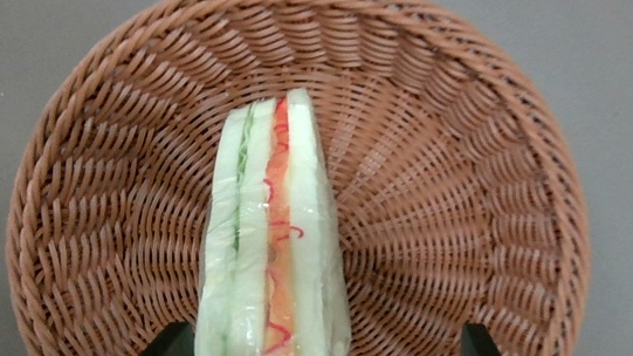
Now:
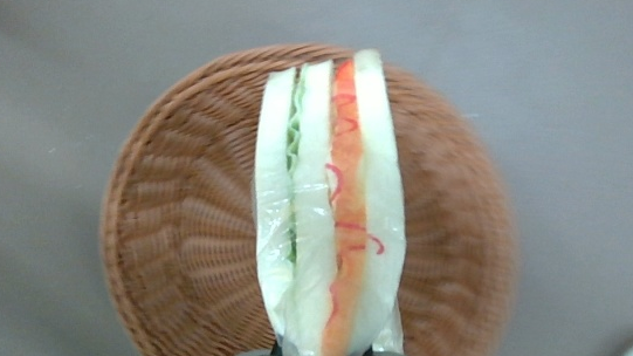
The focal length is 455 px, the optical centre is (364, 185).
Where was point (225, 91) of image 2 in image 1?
[207, 34]
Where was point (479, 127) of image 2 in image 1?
hidden
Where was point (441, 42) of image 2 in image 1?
[488, 0]
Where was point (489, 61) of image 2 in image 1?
[545, 28]
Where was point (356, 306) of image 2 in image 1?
moved
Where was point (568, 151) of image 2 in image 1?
[631, 145]
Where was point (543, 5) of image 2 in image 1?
out of view
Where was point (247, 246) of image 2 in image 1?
hidden
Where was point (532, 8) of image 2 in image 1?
out of view
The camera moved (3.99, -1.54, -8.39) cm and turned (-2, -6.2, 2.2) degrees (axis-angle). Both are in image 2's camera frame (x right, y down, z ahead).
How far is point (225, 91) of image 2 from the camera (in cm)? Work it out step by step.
In image 1: (207, 34)
Lens distortion: small
Corrected for the turn = (207, 34) rotated by (2, 6.2, -2.2) degrees = (253, 26)
Disparity in y = 26 - 91 = -65 px
Pixels from centre = 26 - 185 = -159 px
Depth = (focal length * move down - pixels from centre * move ahead) / disparity = (455 * (-1.54) - (-159) * (-8.39)) / (-65) = (-700.7 - 1334.01) / (-65) = -2034.71 / (-65) = 31.3 cm
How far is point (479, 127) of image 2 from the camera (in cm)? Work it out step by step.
In image 1: hidden, so can't triangulate
Depth by eye: about 34.7 cm
